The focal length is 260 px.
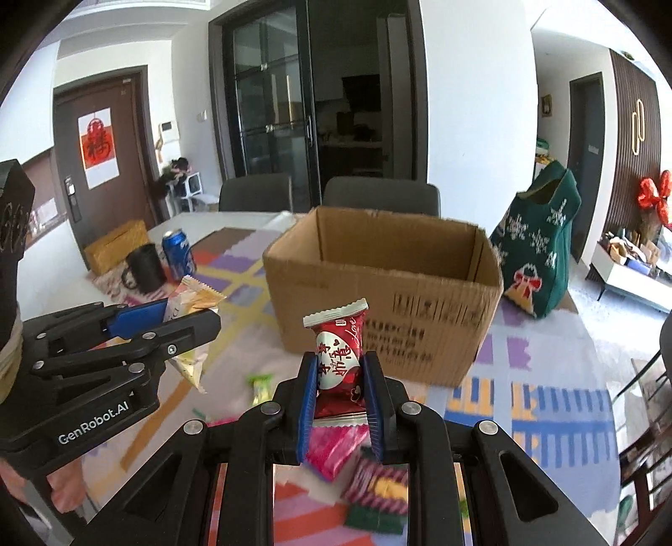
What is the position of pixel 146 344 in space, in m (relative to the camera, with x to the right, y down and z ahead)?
(-0.074, 0.021, 0.077)

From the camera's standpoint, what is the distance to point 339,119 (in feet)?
9.104

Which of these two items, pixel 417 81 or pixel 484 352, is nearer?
pixel 484 352

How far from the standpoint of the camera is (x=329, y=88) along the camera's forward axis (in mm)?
2512

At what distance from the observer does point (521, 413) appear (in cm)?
22.5

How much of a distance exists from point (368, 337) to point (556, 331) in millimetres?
337

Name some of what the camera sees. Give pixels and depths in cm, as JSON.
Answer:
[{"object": "green candy", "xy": [261, 387], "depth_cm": 27.7}, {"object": "red candy", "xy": [338, 357], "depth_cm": 10.9}]

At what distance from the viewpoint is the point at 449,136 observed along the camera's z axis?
1078 mm

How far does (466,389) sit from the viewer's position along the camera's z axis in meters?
0.268

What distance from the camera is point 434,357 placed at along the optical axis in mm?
247

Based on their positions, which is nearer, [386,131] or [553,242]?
[553,242]

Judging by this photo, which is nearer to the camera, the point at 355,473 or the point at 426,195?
the point at 355,473

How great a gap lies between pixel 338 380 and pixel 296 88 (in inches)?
72.36

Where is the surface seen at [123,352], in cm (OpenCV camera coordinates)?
(-7.9, 2.3, 6.8)

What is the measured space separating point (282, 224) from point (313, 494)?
2.296 ft

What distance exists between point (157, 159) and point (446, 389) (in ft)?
8.307

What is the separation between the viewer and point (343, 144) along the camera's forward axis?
2.996 metres

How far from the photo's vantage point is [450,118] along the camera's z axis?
1.017m
